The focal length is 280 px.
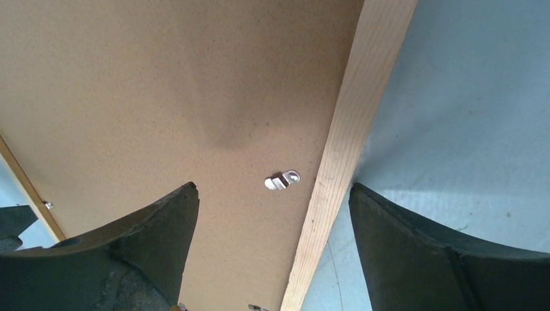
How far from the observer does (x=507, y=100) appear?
3.90 inches

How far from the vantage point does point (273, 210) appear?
176mm

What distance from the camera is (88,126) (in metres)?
0.207

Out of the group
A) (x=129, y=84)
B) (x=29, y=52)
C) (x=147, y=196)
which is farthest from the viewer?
(x=147, y=196)

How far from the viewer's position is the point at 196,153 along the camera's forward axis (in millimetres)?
175

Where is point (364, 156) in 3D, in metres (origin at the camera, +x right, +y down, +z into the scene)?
(0.043, 0.001, 0.136)

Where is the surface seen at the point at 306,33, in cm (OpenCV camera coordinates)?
(1.2, -4.7, 10.8)

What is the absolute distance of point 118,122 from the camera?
7.43 inches

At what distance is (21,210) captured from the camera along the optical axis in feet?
1.125

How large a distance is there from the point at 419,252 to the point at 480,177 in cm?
6.6

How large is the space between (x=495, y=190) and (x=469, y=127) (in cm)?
3.3

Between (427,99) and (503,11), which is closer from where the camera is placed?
(503,11)

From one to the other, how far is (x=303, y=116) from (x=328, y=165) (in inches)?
0.98

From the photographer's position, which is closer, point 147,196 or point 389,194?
point 389,194

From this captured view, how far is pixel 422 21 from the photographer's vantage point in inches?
3.75

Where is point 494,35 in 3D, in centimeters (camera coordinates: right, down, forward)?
(7.1, -3.9, 9.0)

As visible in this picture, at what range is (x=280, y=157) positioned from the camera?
0.489 feet

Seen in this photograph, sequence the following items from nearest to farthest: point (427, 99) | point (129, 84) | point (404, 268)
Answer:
point (404, 268)
point (427, 99)
point (129, 84)

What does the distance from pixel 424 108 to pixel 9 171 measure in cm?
39.8

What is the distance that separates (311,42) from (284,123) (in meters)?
0.040

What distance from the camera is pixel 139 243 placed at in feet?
0.272

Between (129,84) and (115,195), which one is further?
(115,195)

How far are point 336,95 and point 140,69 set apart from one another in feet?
0.354
